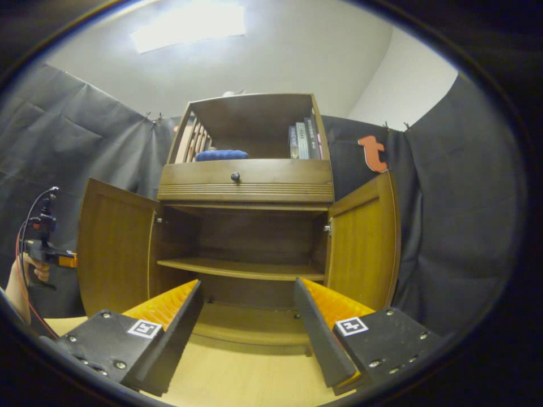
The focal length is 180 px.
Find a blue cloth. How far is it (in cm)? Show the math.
Location: (220, 154)
Endpoints: (195, 156), (247, 153)
Apparent size = sqrt((247 - 195)^2 + (156 - 153)^2) = 52 px
Real size: about 17.4 cm
Distance = focal length * real size / apparent size = 180 * 17.4 / 52 = 60.2 cm
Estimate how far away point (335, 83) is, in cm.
167.8
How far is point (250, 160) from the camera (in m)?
0.52
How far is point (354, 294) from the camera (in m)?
0.25
